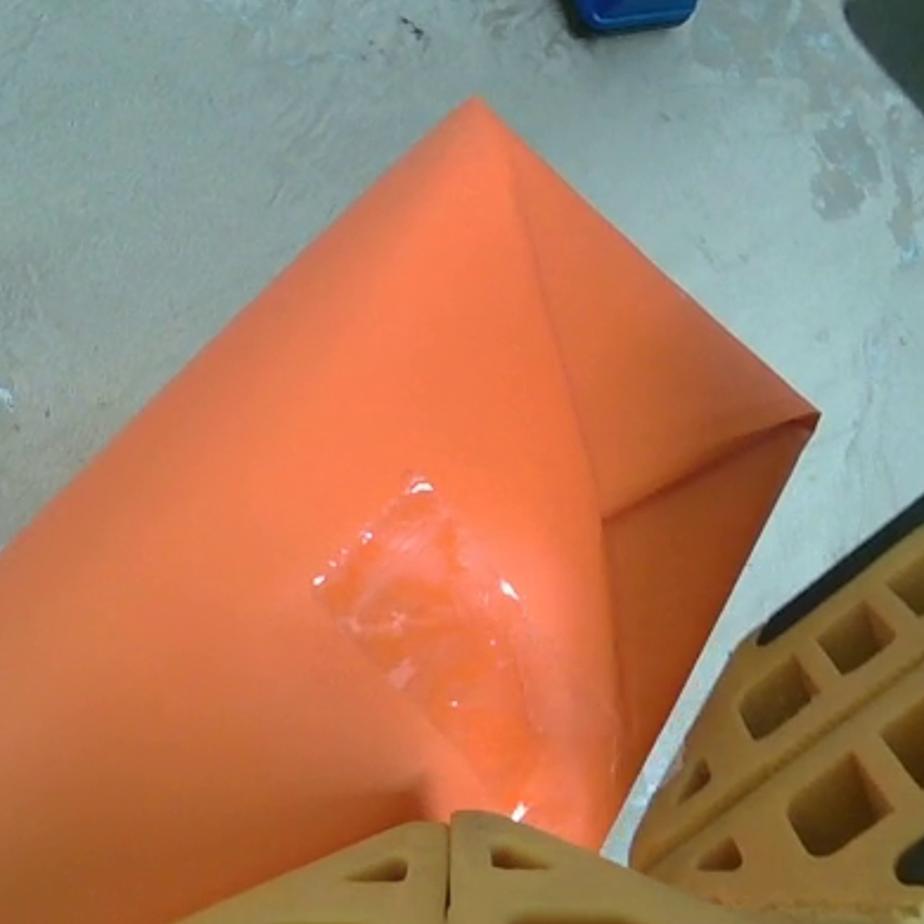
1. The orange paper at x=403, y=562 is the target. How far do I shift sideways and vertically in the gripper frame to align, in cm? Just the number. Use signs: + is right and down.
[-0.4, -2.6]
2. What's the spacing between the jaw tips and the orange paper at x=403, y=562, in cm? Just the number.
3.0
